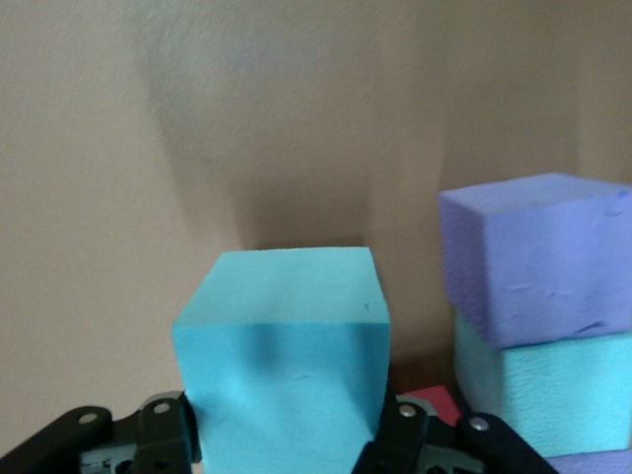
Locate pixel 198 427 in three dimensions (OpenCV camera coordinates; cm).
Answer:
(-3.8, 5.9, 12.0)

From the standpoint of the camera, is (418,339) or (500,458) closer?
(500,458)

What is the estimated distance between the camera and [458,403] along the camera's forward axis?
226mm

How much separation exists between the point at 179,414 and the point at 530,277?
5.30 inches

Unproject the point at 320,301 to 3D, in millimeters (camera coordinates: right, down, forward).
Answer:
(0, 18, 116)

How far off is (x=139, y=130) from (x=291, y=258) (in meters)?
0.095

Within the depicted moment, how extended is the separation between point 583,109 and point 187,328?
20.9 cm

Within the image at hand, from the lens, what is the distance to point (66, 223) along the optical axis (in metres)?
0.184

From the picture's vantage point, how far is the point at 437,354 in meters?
0.224

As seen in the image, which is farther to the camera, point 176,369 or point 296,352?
point 176,369

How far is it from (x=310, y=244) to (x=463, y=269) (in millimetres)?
75

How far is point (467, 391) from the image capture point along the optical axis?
209 millimetres

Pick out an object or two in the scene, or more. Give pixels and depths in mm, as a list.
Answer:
- light blue block [281, 346]: 107 mm
- purple block [539, 258]: 147 mm

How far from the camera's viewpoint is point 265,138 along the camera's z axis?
18.1cm

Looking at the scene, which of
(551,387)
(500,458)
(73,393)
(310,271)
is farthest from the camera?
(73,393)

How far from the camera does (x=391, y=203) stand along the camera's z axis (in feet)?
0.641

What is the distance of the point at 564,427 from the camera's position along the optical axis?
0.557 feet

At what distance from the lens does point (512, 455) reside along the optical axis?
94mm
